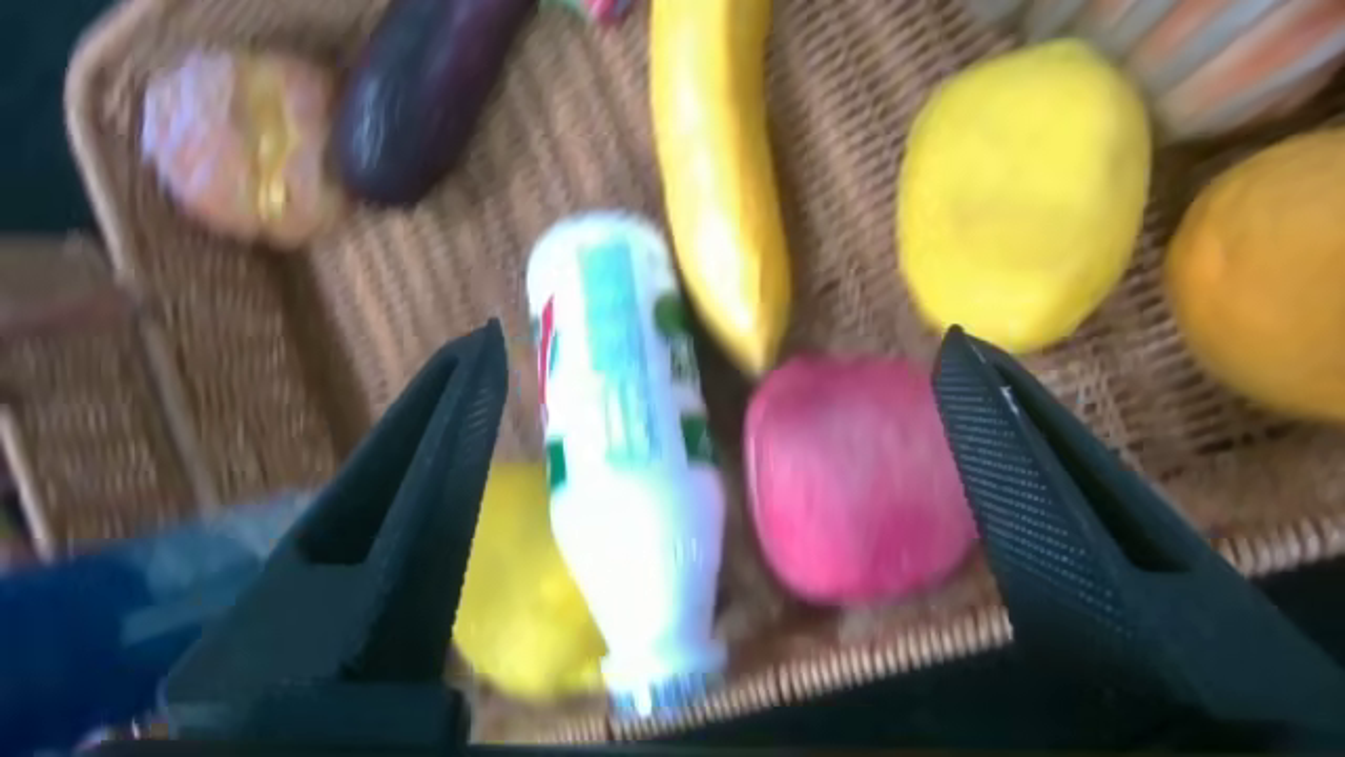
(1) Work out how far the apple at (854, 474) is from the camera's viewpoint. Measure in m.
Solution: 0.171 m or so.
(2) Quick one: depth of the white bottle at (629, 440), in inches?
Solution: 7.4 in or so.
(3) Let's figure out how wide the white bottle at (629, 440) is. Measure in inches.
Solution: Around 1.9 in, I'd say.
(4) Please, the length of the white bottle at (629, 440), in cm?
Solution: That's around 14.7 cm.
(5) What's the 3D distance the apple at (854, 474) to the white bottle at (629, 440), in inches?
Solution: Close to 2.4 in.
